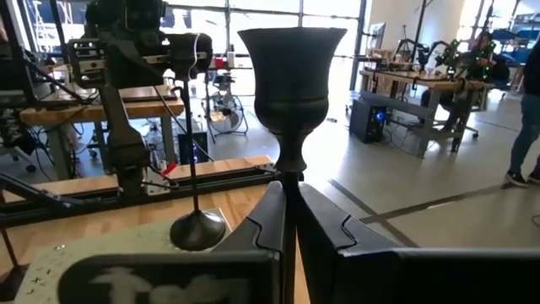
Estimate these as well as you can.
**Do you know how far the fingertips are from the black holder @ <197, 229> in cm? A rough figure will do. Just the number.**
25

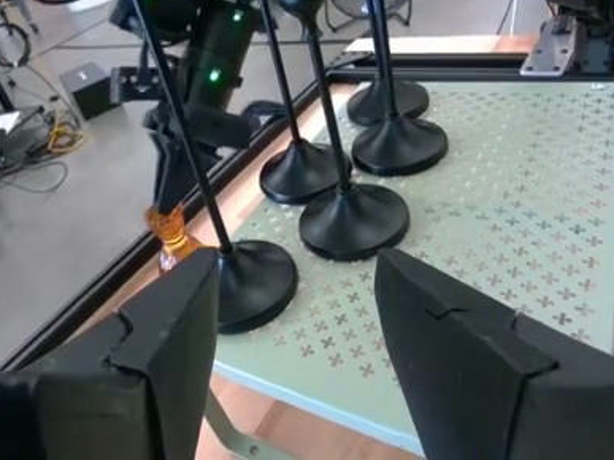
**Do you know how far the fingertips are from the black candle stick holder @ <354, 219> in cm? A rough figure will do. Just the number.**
20

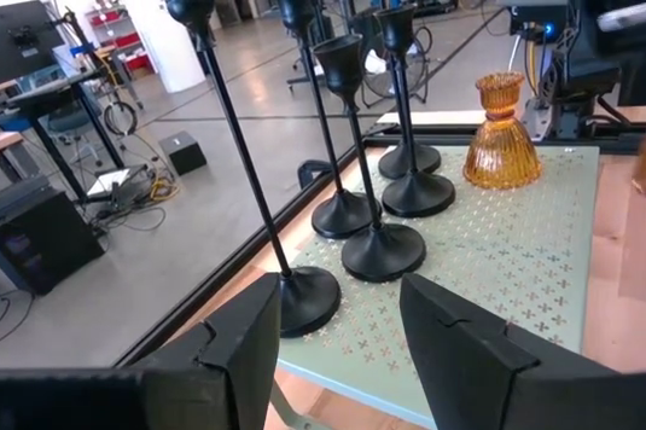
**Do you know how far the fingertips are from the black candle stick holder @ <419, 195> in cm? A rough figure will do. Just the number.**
27

